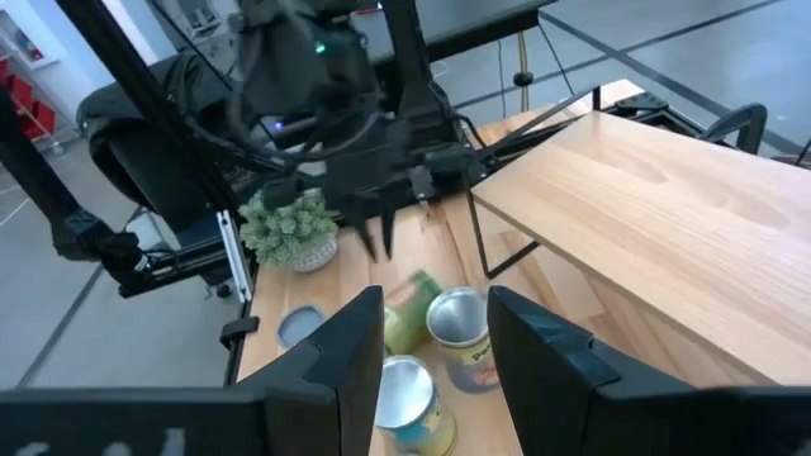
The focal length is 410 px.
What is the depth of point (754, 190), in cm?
34.5
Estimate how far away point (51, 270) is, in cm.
271.1
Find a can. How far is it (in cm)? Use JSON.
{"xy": [458, 310], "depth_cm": 40.9}
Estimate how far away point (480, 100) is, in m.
2.715
